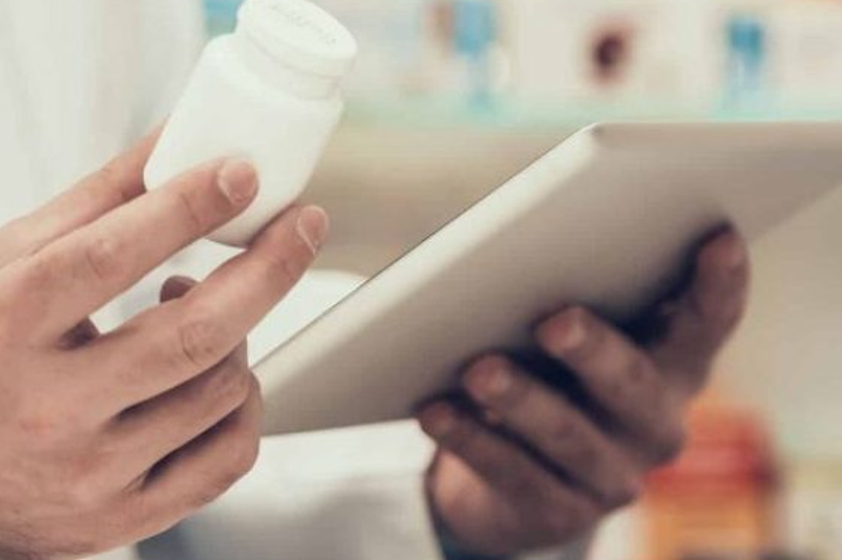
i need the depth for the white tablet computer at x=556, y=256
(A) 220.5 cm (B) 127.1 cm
B

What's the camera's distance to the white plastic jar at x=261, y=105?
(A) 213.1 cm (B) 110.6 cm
B

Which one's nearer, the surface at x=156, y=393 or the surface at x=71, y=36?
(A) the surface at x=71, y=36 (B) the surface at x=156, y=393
B

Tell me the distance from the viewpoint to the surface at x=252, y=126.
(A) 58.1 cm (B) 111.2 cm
B

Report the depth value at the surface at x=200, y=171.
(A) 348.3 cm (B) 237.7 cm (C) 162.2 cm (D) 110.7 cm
D

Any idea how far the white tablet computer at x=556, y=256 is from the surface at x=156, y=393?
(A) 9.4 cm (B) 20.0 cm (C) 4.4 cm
B

